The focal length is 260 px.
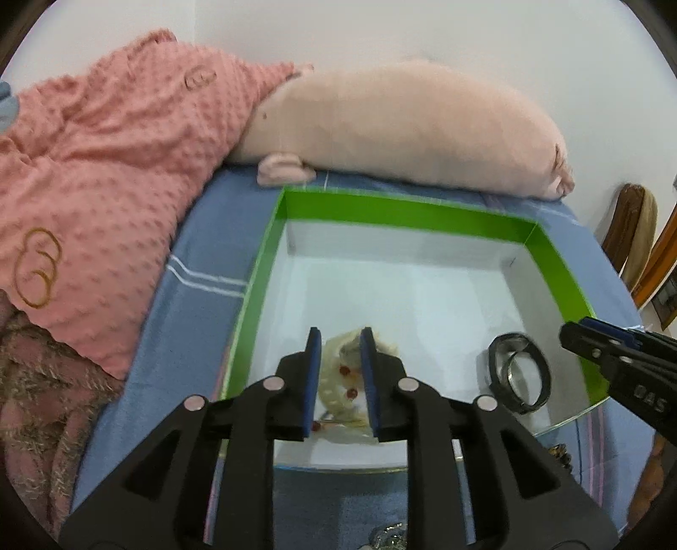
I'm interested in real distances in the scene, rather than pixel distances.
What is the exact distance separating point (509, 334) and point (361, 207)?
0.172 metres

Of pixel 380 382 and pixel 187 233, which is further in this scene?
pixel 187 233

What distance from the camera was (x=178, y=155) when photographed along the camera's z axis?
25.9cm

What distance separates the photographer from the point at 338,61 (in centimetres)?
43.0

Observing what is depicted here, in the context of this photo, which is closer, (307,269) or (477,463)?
(477,463)

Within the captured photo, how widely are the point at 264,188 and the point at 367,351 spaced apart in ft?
1.054

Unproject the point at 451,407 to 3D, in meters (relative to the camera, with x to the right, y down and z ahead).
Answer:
(0.036, 0.043, 0.068)

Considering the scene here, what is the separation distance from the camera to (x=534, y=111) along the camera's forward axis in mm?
309

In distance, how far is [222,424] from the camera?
0.200ft

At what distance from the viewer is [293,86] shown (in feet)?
1.141

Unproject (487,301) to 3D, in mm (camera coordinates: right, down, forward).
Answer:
(155, 34, 239)

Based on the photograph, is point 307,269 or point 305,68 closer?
point 307,269

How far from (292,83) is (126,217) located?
0.340 m

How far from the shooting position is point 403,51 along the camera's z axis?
16.03 inches

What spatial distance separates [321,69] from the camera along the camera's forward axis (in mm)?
440

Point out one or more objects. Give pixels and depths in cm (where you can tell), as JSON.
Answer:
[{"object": "green-rimmed white box", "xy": [402, 211], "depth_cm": 22.9}, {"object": "cream watch", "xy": [338, 393]}, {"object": "pink dotted blanket", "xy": [105, 169]}]

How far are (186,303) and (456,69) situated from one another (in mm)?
675

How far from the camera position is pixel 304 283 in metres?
0.240
